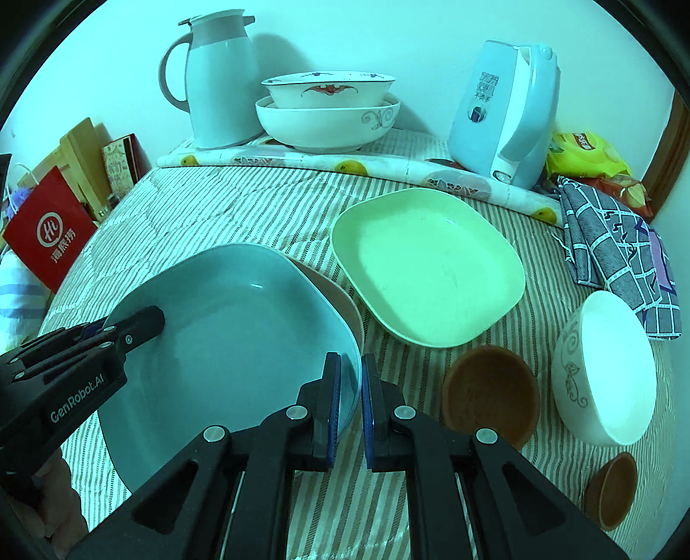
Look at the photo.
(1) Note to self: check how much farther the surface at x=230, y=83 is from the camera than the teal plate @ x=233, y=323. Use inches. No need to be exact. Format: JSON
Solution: {"value_in": 4}
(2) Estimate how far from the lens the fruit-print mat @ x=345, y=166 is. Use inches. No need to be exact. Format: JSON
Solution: {"value_in": 11}
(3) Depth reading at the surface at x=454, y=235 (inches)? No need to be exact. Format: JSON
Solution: {"value_in": 9}
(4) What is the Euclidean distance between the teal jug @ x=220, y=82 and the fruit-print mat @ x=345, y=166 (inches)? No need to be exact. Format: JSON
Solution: {"value_in": 9}
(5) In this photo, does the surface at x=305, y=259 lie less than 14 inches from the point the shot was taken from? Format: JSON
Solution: {"value": true}
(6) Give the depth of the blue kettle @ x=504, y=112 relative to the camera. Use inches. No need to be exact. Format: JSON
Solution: {"value_in": 9}
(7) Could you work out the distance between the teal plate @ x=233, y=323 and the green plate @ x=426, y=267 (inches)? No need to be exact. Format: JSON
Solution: {"value_in": 6}
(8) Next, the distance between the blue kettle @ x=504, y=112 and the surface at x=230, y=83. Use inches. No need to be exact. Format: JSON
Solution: {"value_in": 14}
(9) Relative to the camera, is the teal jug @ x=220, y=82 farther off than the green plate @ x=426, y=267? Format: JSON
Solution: {"value": true}
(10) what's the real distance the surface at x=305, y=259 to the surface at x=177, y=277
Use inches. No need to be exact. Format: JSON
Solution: {"value_in": 4}
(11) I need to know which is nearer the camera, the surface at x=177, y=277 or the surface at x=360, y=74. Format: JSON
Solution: {"value": "surface at x=177, y=277"}
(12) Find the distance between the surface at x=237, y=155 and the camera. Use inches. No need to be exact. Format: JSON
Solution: {"value_in": 12}
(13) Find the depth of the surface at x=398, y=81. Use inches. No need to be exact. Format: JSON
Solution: {"value_in": 13}
